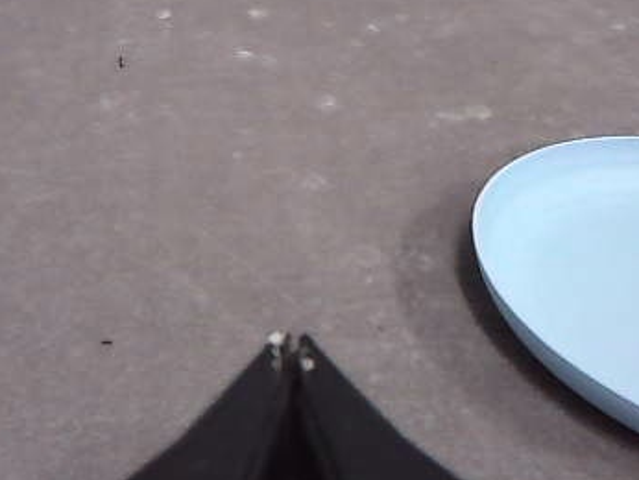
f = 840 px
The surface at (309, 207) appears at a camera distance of 382 millimetres.
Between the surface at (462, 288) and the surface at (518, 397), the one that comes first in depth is the surface at (518, 397).
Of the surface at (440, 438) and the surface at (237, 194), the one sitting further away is the surface at (237, 194).
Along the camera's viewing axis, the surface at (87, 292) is 321 millimetres out.
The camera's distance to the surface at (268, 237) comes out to 360 millimetres.
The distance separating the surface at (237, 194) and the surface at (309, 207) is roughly 34 millimetres.
